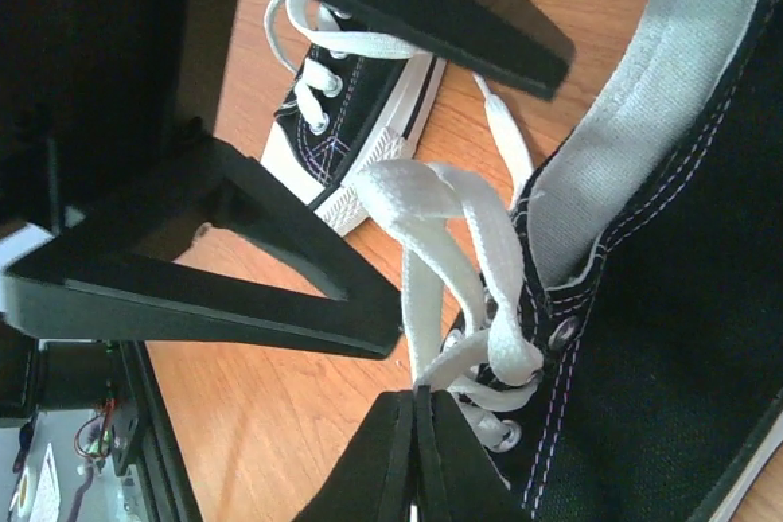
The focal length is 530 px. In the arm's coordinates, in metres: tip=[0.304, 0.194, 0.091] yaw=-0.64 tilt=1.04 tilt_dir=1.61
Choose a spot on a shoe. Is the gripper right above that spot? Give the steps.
Shoe: pixel (642, 345)
Going straight down, the gripper lands at: (533, 412)
Gap right in the image ≈ 0.019 m
Gap up in the image ≈ 0.015 m
Image right, in the arm's axes = (cos(yaw), sin(yaw)) = (cos(-0.64), sin(-0.64)) = (0.802, -0.597)
Image up, in the arm's axes = (-sin(yaw), cos(yaw)) = (0.597, 0.802)
Move = gap right × image right + gap up × image up = 0.019 × (0.802, -0.597) + 0.015 × (0.597, 0.802) = (0.024, 0.001) m
Goal = tip + move = (0.304, 0.194) + (0.024, 0.001) = (0.328, 0.195) m
Length of the move = √(0.024² + 0.001²) = 0.024 m
Lined up (within 0.02 m)? 0.024 ≥ 0.02, so no
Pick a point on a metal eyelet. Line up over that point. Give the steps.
Metal eyelet: pixel (513, 436)
Going straight down, the gripper lands at: (533, 412)
Gap right in the image ≈ -0.014 m
Gap up in the image ≈ -0.007 m
Image right, in the arm's axes = (cos(yaw), sin(yaw)) = (cos(-0.64), sin(-0.64)) = (0.802, -0.597)
Image up, in the arm's axes = (-sin(yaw), cos(yaw)) = (0.597, 0.802)
Move = gap right × image right + gap up × image up = -0.014 × (0.802, -0.597) + (-0.007) × (0.597, 0.802) = (-0.015, 0.003) m
Goal = tip + move = (0.304, 0.194) + (-0.015, 0.003) = (0.289, 0.197) m
Length of the move = √((-0.015)² + 0.003²) = 0.015 m
Lined up before moving (within 0.02 m)? 0.015 < 0.02, so yes
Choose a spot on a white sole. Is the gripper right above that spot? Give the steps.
White sole: pixel (388, 143)
Going straight down, the gripper lands at: (533, 412)
Gap right in the image ≈ -0.083 m
Gap up in the image ≈ 0.104 m
Image right, in the arm's axes = (cos(yaw), sin(yaw)) = (cos(-0.64), sin(-0.64)) = (0.802, -0.597)
Image up, in the arm's axes = (-sin(yaw), cos(yaw)) = (0.597, 0.802)
Move = gap right × image right + gap up × image up = -0.083 × (0.802, -0.597) + 0.104 × (0.597, 0.802) = (-0.004, 0.133) m
Goal = tip + move = (0.304, 0.194) + (-0.004, 0.133) = (0.300, 0.327) m
Length of the move = √((-0.004)² + 0.133²) = 0.133 m
Lined up (within 0.02 m)? 0.133 ≥ 0.02, so no
